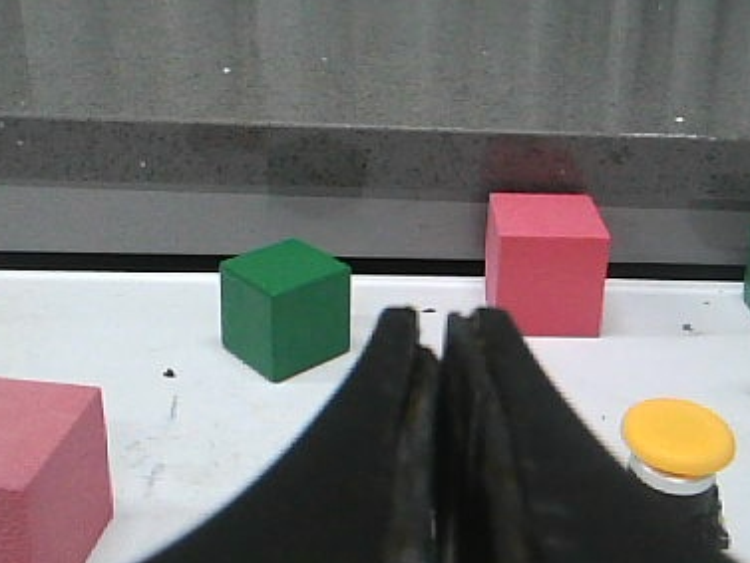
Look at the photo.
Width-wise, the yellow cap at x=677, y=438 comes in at 37 millimeters.
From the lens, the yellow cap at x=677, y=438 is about 326 millimeters away.
